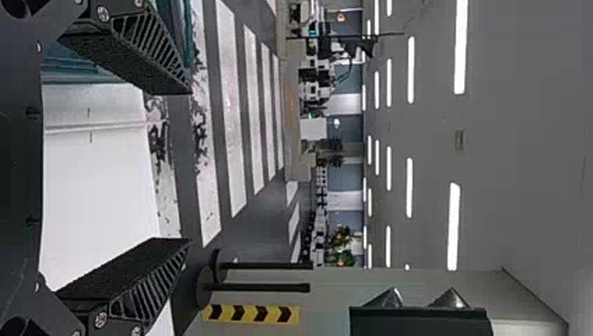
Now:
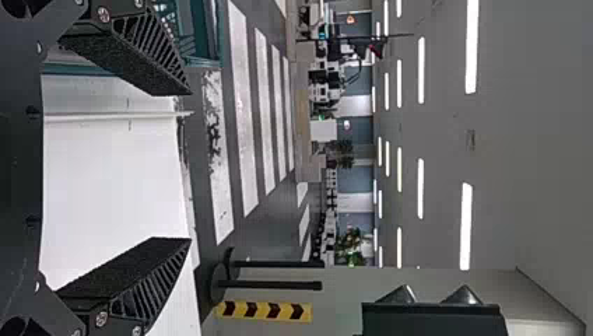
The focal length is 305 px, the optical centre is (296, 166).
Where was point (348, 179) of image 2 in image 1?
[338, 178]
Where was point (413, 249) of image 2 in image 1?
[402, 248]
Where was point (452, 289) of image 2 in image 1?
[439, 292]
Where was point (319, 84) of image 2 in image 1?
[309, 82]
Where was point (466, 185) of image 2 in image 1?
[454, 185]
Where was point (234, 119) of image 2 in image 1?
[221, 118]
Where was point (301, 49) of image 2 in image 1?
[291, 47]
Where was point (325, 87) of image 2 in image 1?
[315, 85]
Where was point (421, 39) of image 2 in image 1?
[411, 39]
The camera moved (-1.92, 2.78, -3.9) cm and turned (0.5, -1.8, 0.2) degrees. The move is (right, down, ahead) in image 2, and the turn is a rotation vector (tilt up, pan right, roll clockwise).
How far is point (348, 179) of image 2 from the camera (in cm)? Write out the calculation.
In image 1: (338, 178)
Lens distortion: small
Corrected for the turn = (338, 178) rotated by (-0.5, 1.8, -0.2) degrees = (348, 181)
Parallax in y = 181 - 179 = 2 px, too small to triangulate
Depth by eye ≈ 1416.4 cm
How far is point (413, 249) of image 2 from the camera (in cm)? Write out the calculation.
In image 1: (402, 248)
Lens distortion: small
Corrected for the turn = (402, 248) rotated by (-0.5, 1.8, -0.2) degrees = (413, 251)
Parallax in y = 251 - 249 = 2 px, too small to triangulate
Depth by eye ≈ 710.2 cm
